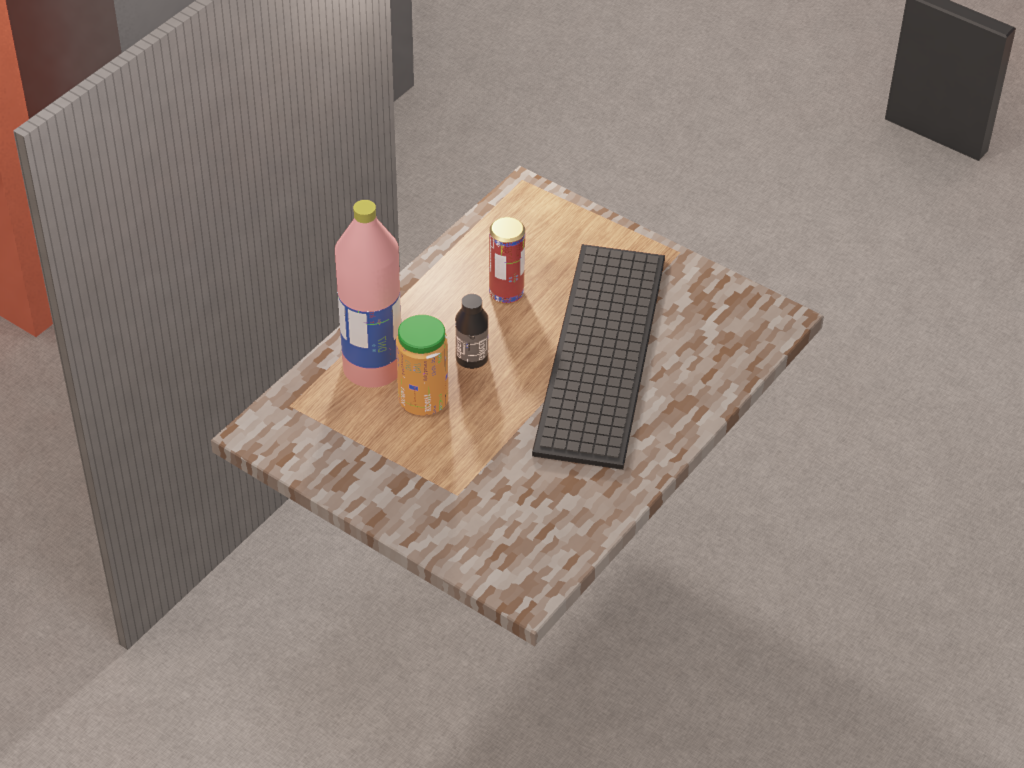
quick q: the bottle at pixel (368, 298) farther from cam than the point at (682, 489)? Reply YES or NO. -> NO
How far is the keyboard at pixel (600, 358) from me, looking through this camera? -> 10.2 feet
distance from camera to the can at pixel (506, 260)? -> 10.3 feet
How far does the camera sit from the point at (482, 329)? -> 10.1 feet
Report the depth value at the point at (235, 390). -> 11.6 feet
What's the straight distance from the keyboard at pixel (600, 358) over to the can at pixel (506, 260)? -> 0.7 feet
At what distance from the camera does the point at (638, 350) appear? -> 10.2 feet
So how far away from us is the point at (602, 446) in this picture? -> 9.8 feet
